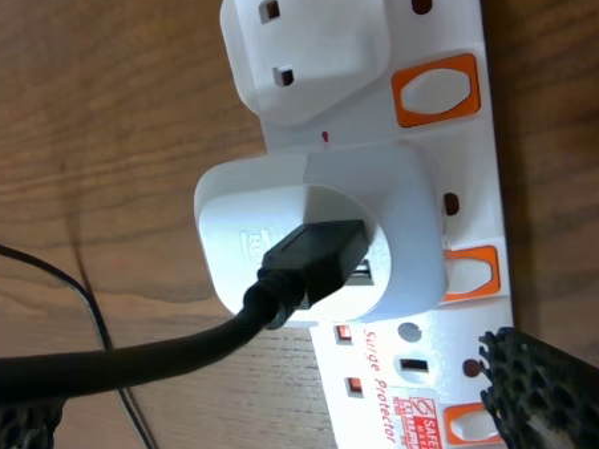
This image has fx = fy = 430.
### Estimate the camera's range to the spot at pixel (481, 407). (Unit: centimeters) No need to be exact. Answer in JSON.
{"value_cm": 15}

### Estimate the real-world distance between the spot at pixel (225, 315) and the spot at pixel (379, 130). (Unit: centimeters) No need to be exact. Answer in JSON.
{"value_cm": 12}

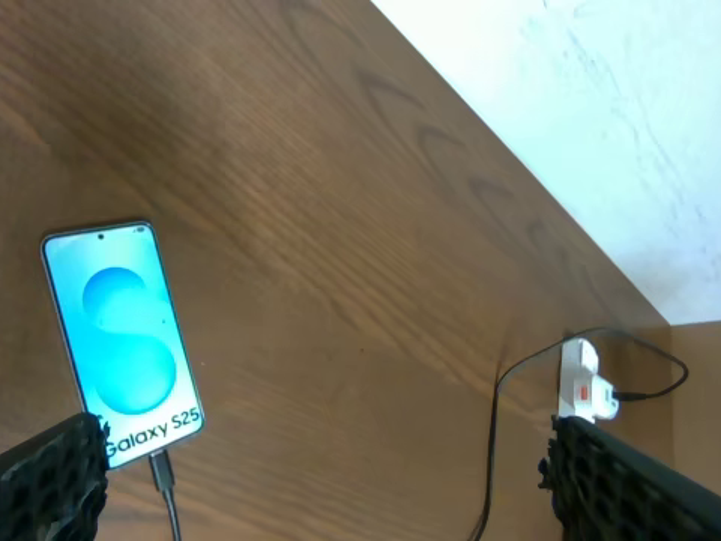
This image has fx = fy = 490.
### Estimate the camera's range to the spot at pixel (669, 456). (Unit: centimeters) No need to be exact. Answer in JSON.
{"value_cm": 93}

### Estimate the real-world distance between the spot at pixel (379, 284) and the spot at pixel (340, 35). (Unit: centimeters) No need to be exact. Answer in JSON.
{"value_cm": 26}

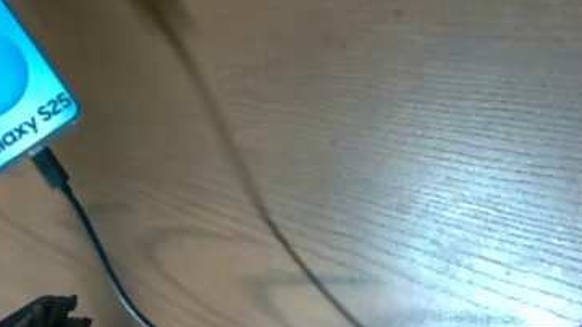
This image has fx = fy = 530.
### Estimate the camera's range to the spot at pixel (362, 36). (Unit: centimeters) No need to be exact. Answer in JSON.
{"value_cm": 29}

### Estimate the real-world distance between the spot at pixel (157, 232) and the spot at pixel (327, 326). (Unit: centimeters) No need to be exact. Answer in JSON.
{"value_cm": 16}

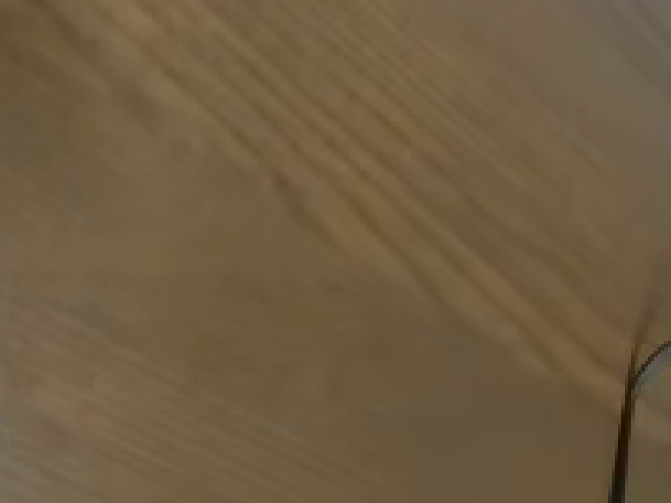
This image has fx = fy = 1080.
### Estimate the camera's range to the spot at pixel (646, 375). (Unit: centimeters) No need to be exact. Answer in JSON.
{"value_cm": 60}

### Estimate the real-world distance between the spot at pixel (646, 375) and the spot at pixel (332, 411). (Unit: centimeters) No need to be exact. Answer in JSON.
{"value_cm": 23}

